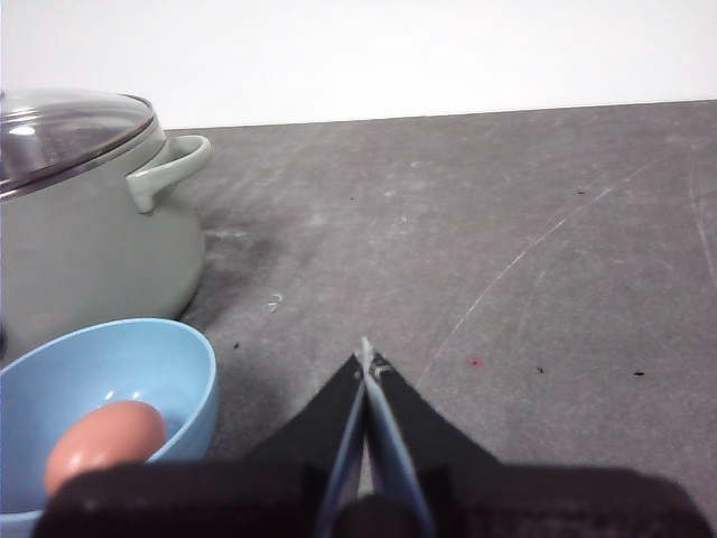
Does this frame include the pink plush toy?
no
